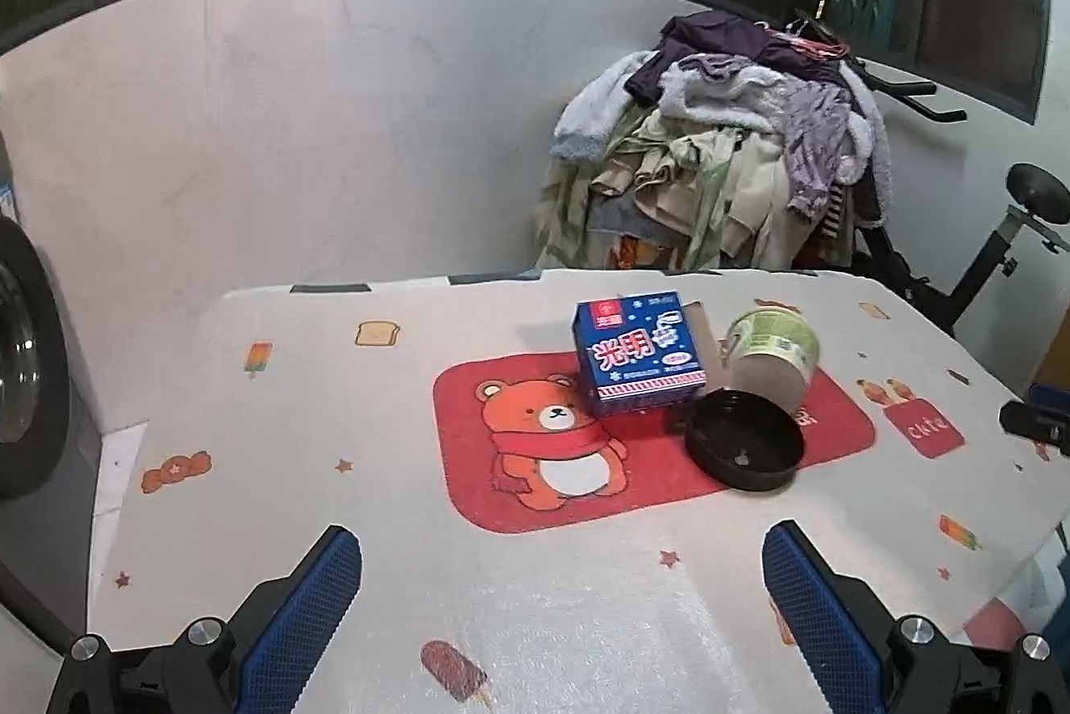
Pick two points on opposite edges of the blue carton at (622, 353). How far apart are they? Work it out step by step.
Real size ≈ 9.1 cm
Edge pixels: (578, 361), (696, 341)
Size in the image = √((696 − 578)² + (361 − 341)²) = 120 px
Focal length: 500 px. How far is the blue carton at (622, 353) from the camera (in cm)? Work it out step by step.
Depth = focal length × real size ÷ size in the image = 500 × 9.1 ÷ 120 = 37.9 cm
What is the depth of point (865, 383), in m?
0.458
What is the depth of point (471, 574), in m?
0.263
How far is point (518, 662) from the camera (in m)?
0.224
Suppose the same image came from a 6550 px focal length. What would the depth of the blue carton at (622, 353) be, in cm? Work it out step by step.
Depth = focal length × real size ÷ size in the image = 6550 × 9.1 ÷ 120 = 496.7 cm
